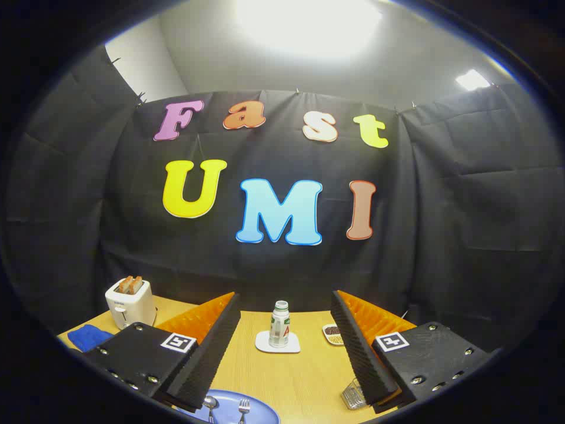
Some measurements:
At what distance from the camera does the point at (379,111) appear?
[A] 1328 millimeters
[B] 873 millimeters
B
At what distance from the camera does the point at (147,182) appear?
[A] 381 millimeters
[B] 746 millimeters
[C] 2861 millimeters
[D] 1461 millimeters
B
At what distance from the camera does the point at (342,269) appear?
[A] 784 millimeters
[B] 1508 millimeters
A
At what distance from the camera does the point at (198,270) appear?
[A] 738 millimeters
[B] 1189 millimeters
A
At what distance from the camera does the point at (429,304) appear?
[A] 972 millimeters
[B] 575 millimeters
B
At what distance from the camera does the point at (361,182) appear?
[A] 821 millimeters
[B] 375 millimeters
A
